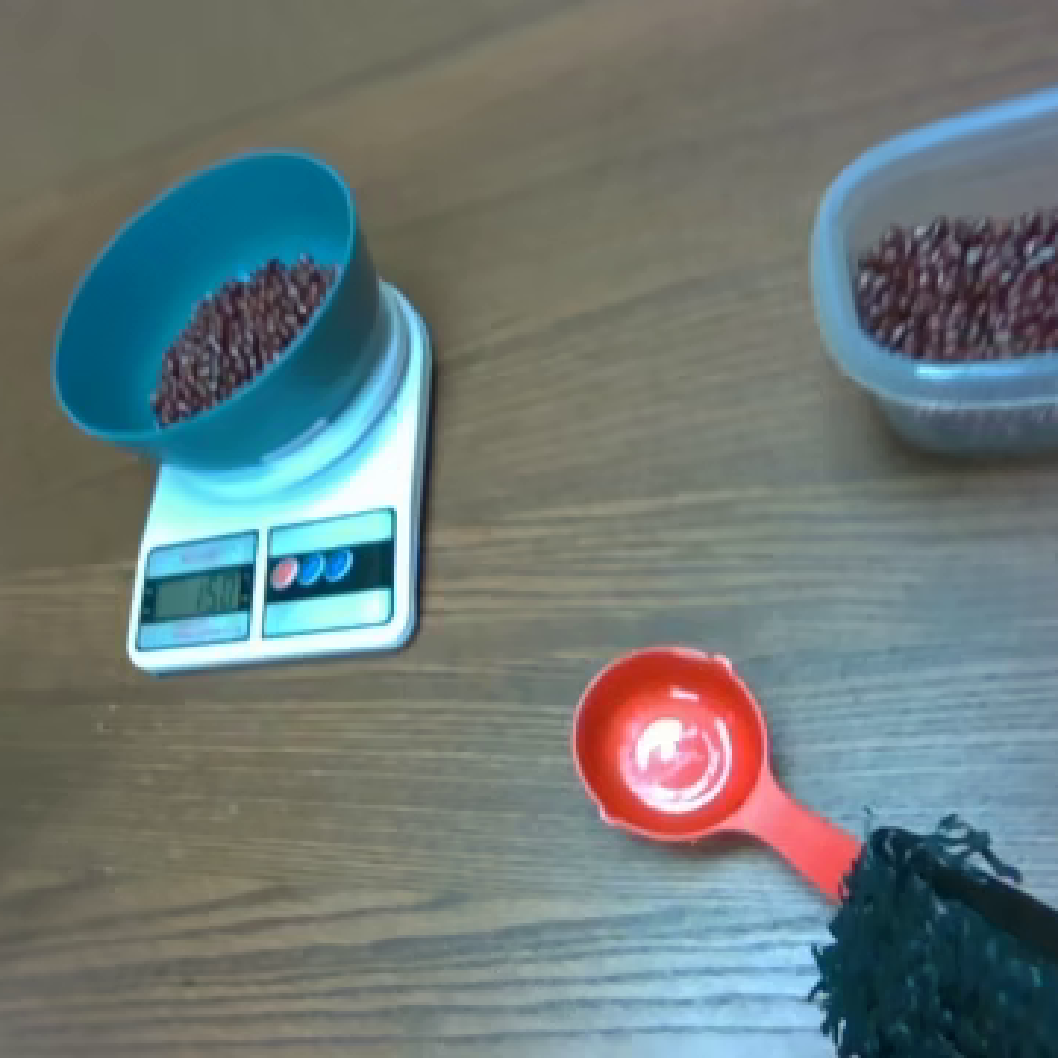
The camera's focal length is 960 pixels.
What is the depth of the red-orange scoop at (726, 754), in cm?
32.2
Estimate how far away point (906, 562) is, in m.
0.345
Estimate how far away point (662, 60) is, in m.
0.534
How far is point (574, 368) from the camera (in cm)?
45.5
